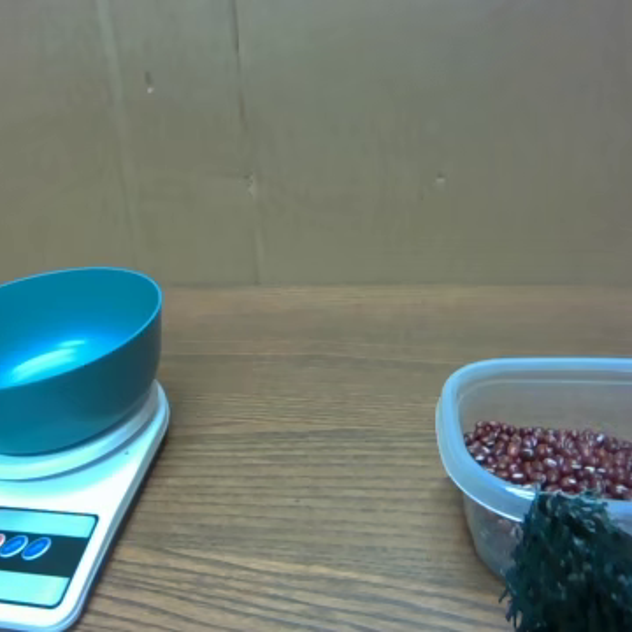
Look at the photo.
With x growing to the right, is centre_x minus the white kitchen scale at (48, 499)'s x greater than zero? yes
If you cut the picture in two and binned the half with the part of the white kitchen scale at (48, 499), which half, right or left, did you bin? left
